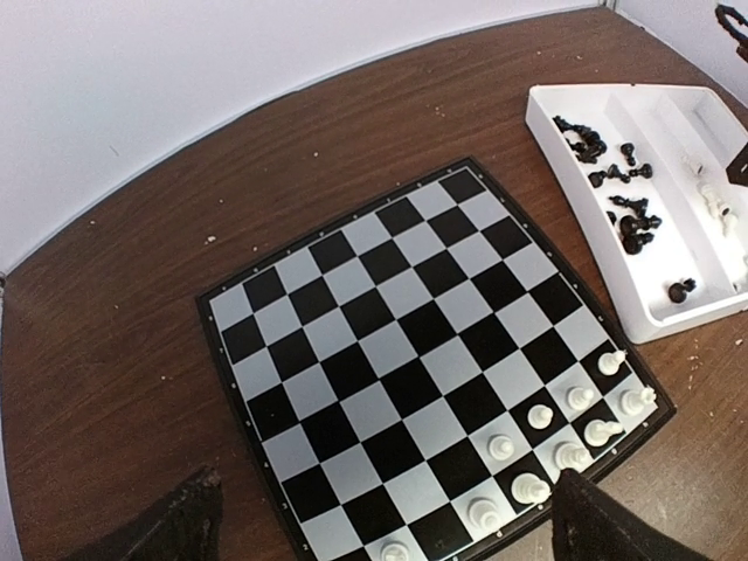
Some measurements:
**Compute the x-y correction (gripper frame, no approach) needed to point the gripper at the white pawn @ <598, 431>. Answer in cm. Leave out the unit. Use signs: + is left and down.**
[-13.9, 8.9]

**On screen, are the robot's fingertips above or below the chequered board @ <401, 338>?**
below

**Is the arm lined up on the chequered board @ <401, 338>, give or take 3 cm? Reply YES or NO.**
NO

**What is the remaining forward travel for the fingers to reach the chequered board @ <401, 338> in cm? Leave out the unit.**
17.7

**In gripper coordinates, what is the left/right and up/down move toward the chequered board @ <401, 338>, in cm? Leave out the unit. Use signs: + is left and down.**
[-0.9, 5.8]

